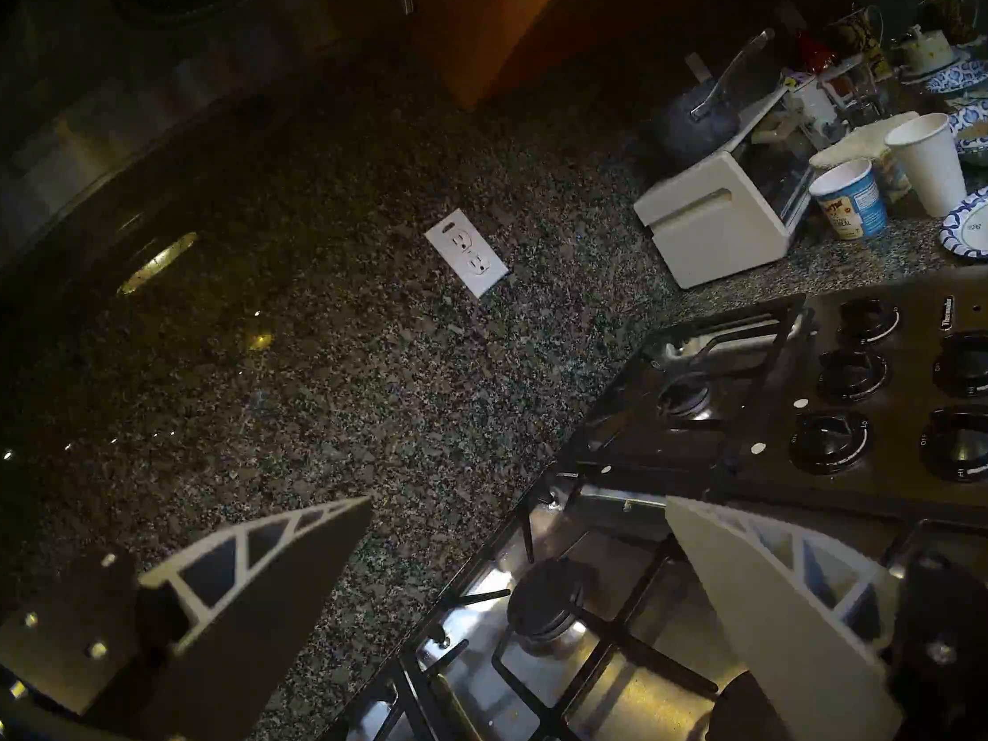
The physical length of the white wall outlet comes to roughly 11.4 centimeters.
